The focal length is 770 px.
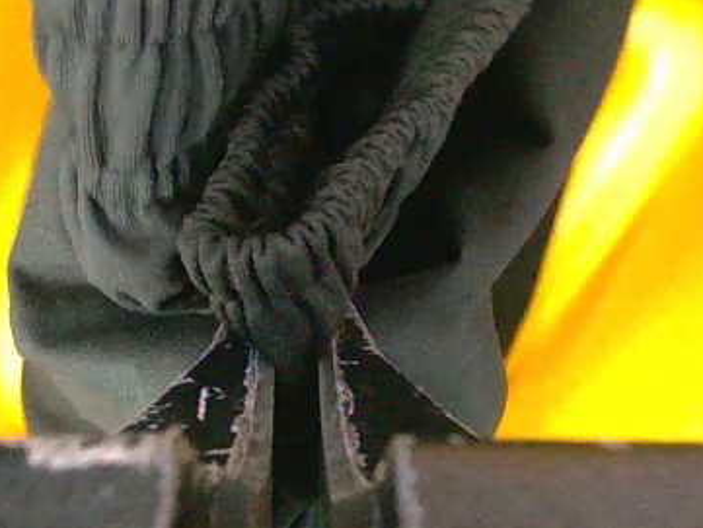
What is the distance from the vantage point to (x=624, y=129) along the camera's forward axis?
253 mm

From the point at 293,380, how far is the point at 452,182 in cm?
8.8

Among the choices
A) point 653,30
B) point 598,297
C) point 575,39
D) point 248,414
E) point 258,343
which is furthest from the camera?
point 598,297

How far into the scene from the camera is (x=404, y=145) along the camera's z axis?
0.408 feet

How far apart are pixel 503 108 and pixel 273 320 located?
0.112 metres

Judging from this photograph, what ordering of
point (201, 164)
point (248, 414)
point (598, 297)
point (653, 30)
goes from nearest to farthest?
point (248, 414)
point (201, 164)
point (653, 30)
point (598, 297)

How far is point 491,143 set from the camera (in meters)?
0.196

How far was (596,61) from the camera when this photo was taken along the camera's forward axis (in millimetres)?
200

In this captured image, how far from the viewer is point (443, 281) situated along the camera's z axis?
0.579 ft

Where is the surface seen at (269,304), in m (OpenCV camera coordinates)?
(-0.012, 0.006, 0.110)

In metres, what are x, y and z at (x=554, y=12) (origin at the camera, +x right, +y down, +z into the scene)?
(0.051, -0.064, 0.191)

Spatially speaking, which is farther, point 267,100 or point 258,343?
point 267,100

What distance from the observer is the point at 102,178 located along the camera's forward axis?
0.422 ft

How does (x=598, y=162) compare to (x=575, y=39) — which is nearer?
(x=575, y=39)

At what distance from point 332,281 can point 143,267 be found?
0.135 feet

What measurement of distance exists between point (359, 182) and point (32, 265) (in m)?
0.085

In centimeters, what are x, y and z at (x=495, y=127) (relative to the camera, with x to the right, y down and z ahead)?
(3.7, -3.5, 19.8)

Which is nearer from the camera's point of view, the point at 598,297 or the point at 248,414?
the point at 248,414

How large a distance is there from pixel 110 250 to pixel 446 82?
66 millimetres

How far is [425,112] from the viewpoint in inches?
5.03

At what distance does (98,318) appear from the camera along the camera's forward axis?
15.9 centimetres

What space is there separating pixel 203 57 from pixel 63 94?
24mm

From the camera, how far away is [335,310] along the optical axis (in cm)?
11.4
